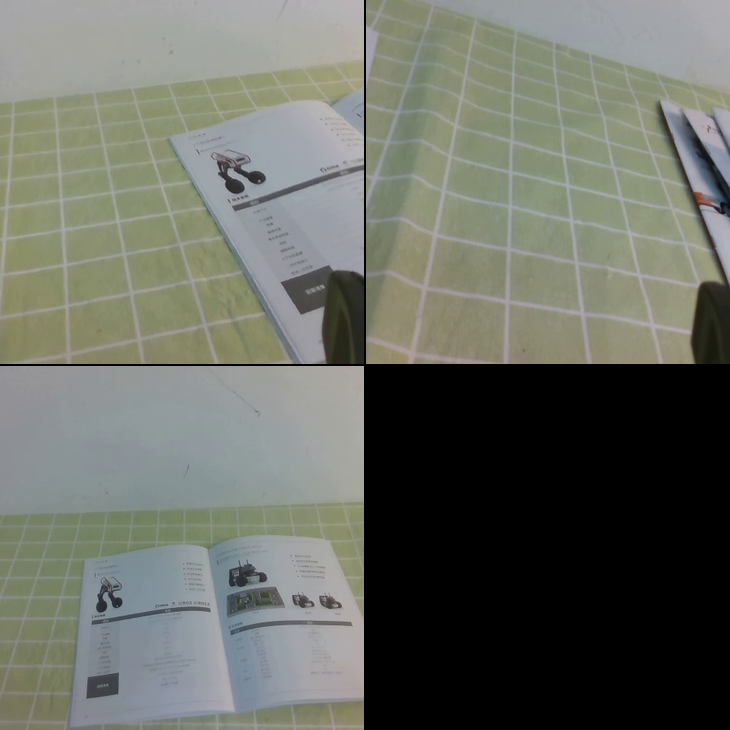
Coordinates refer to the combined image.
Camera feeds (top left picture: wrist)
> closer to camera: the book seen at (x=321, y=190) or the spot at pixel (x=21, y=342)? Answer in a sentence.
In the depth comparison of the book seen at (x=321, y=190) and the spot at pixel (x=21, y=342), the closer one is the spot at pixel (x=21, y=342).
> What's the distance to the spot at pixel (x=51, y=39) from the camera position? Answer in a sentence.
Along the camera's viewing axis, the spot at pixel (x=51, y=39) is 53.8cm out.
> How much distance separates the camera from the spot at pixel (x=163, y=306)? Answer in a sentence.
The distance between the lens and the spot at pixel (x=163, y=306) is 34.7cm.
> How far does the spot at pixel (x=305, y=249) lie from the point of view of this shot? Answer in a sentence.
In camera coordinates, the spot at pixel (x=305, y=249) has a depth of 39.2cm.
> How far is the spot at pixel (x=72, y=44) from where the picture was taken? Answer in a sentence.
Measured from the camera, the spot at pixel (x=72, y=44) is 54.8cm away.
> Which of the spot at pixel (x=264, y=146) and the spot at pixel (x=230, y=76) is the camera farther from? Answer in a sentence.
Looking at the spot at pixel (x=264, y=146) and the spot at pixel (x=230, y=76), the one further back is the spot at pixel (x=230, y=76).
